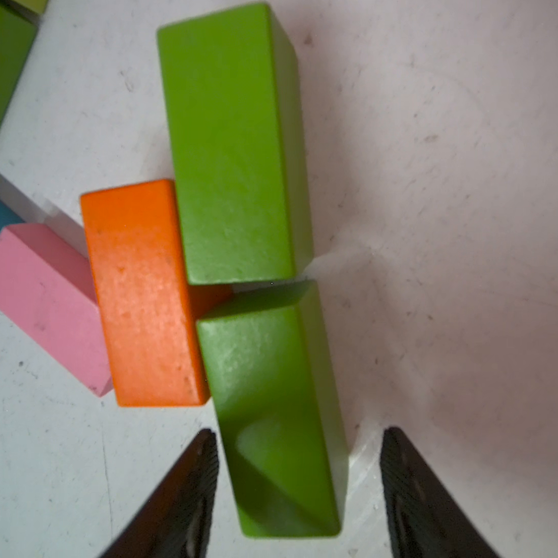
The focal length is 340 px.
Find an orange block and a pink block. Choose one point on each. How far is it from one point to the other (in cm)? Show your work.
Orange block: pixel (151, 306), depth ≈ 9.6 cm
Pink block: pixel (36, 281), depth ≈ 12.1 cm
Difference in the image plane ≈ 5.2 cm
Depth difference = 12.1 − 9.6 = 2.5 cm
Distance = √(difference in the image plane² + depth difference²) = √(5.2² + 2.5²) = 5.8 cm
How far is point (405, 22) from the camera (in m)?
0.097
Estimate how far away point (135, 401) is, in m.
0.101
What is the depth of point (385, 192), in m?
0.105
